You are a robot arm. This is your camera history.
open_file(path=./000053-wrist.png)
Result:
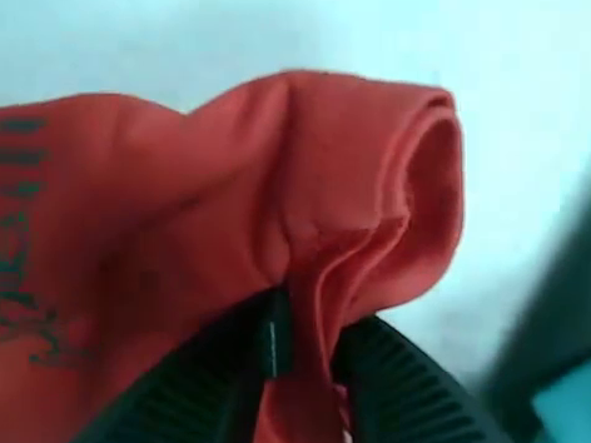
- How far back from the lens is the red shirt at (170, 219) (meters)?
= 0.135
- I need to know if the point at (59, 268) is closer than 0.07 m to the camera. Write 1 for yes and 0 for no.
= 0
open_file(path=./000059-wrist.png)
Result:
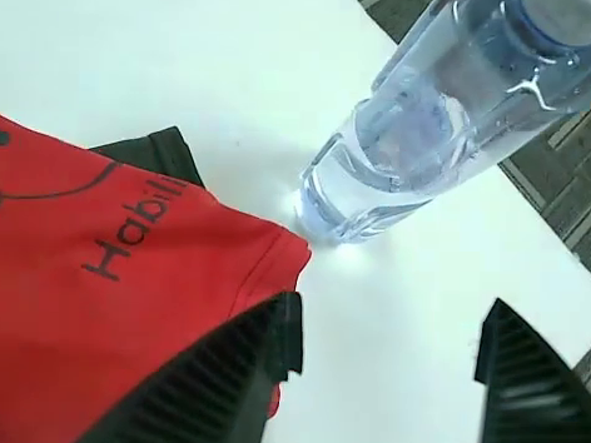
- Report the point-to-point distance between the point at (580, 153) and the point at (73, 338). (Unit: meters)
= 1.294
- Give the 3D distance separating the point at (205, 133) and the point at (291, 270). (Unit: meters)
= 0.112
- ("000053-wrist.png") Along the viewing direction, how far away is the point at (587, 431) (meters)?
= 0.117
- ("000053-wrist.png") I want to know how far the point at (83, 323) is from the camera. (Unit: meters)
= 0.148
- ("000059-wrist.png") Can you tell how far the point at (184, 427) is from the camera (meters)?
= 0.091
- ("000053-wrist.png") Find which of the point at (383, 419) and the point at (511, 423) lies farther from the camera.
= point at (511, 423)
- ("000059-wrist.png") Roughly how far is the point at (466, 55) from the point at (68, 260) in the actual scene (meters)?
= 0.189
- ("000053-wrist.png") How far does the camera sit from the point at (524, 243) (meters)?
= 0.141
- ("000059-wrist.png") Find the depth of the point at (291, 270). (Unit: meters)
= 0.295
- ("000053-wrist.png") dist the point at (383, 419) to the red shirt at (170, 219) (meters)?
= 0.070
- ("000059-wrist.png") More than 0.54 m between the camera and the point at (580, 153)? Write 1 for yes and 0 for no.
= 1
